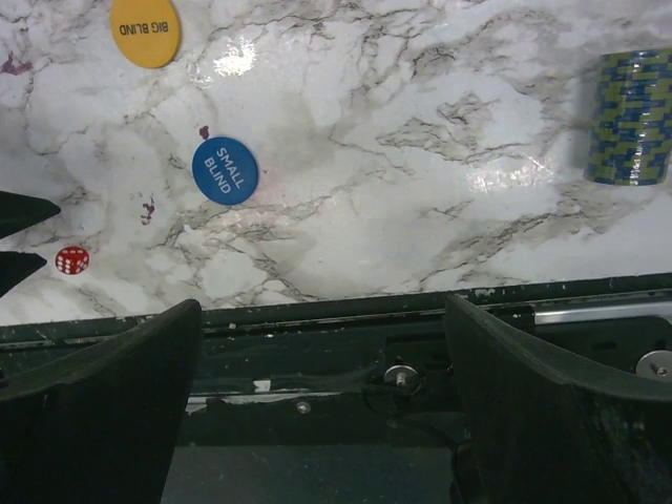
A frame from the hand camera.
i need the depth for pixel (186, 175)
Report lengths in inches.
11.9
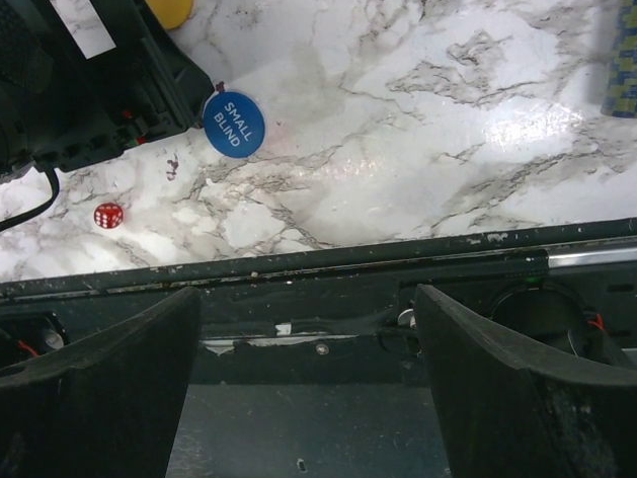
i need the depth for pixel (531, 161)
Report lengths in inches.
10.2
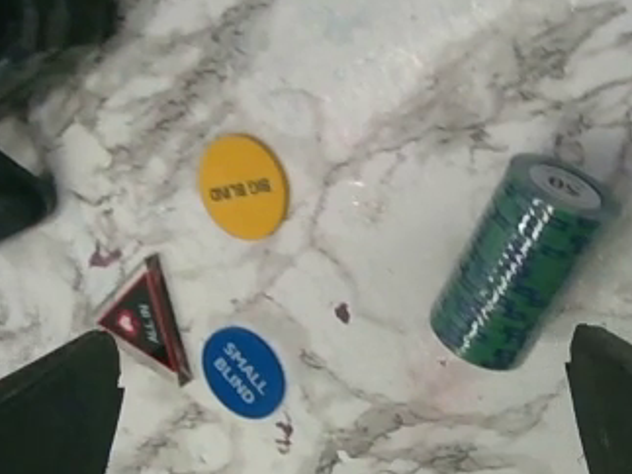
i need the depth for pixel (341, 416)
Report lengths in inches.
14.2
